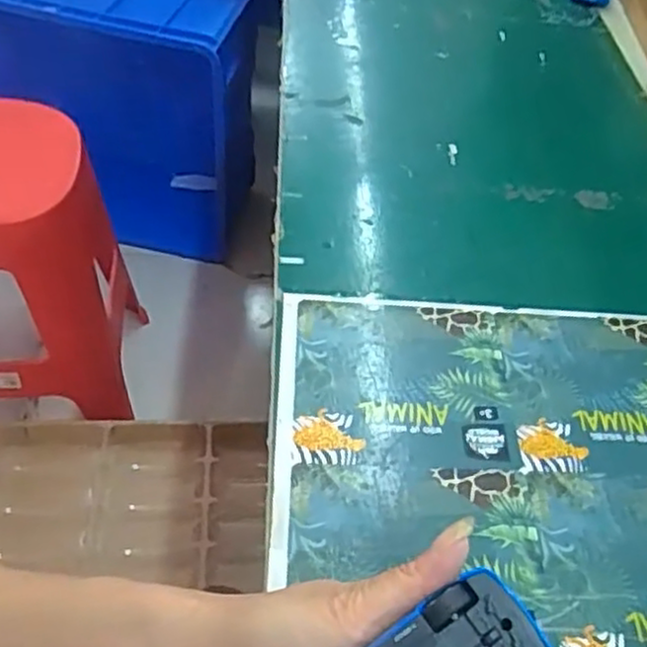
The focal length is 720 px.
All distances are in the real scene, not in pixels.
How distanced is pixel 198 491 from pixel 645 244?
2.316 feet

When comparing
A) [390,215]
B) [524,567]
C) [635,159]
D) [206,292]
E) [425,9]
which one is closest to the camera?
[524,567]

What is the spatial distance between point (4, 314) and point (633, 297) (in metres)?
1.34

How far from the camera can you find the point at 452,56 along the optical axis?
31.92 inches

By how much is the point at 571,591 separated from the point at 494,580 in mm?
132

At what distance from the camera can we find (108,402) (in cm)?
115.4

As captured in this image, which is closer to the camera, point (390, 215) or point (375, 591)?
point (375, 591)

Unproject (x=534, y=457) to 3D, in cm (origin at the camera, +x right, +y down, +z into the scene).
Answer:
(13.5, 8.6, 44.4)

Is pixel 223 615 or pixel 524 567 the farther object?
pixel 524 567

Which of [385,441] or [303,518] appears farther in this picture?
[385,441]

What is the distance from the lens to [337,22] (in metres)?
0.84

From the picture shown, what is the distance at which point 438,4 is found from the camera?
0.90 meters

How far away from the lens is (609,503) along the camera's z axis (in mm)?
422

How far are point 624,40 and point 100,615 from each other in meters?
0.90

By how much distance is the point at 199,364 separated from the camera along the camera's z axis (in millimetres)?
1612

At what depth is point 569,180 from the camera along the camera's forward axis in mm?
655

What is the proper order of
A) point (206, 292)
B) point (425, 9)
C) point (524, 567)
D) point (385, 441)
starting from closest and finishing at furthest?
point (524, 567) → point (385, 441) → point (425, 9) → point (206, 292)

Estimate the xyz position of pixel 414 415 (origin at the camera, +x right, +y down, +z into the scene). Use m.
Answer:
(0.060, 0.060, 0.463)

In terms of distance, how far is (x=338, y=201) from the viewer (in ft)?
2.03

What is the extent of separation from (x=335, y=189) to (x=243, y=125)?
118.6 cm

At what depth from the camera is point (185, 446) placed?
3.587 feet

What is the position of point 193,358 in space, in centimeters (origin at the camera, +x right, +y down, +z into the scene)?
(-28.6, 8.0, 161.7)

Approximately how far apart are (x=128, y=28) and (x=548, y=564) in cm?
130.7
